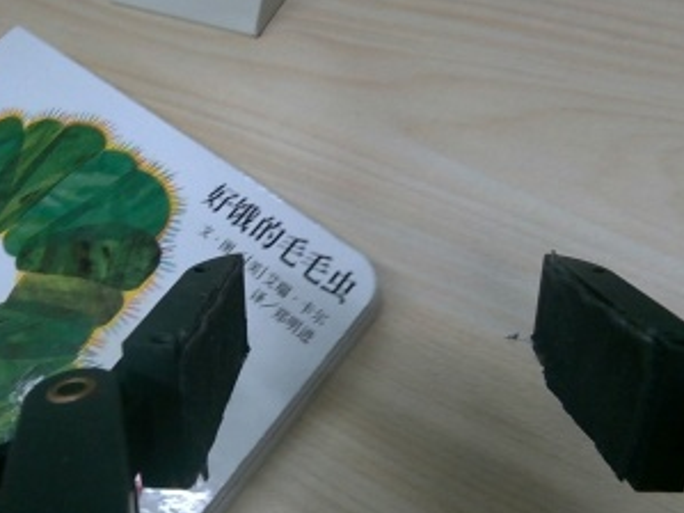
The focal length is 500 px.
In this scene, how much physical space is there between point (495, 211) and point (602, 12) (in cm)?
8.5

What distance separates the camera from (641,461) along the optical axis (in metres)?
0.068

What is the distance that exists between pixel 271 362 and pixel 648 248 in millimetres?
103

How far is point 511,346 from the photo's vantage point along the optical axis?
0.408 ft

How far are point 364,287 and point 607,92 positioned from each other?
0.317ft

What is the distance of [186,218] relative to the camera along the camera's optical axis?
0.155 metres

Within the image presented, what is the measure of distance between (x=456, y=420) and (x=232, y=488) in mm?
57

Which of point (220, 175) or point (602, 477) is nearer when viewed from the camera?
point (602, 477)

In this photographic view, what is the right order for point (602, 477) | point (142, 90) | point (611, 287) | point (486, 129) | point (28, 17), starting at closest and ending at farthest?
point (611, 287)
point (602, 477)
point (486, 129)
point (142, 90)
point (28, 17)

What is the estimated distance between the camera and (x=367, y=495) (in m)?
0.116

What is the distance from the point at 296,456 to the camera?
0.123 m

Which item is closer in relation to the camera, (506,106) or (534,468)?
(534,468)

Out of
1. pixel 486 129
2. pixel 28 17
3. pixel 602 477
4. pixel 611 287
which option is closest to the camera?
pixel 611 287

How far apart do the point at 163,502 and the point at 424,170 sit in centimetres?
11.2

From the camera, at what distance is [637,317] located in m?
0.070

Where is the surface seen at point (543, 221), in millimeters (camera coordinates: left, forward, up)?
(-56, 137, 10)

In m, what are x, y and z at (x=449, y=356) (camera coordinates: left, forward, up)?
(-0.027, 0.126, -0.025)

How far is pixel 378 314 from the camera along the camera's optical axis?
13.4 centimetres

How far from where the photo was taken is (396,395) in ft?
0.409

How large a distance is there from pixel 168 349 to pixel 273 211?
8.7 cm

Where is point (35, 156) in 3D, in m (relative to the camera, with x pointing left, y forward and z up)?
(0.109, 0.177, 0.036)

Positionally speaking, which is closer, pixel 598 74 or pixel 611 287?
pixel 611 287

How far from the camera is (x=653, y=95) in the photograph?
0.147 meters
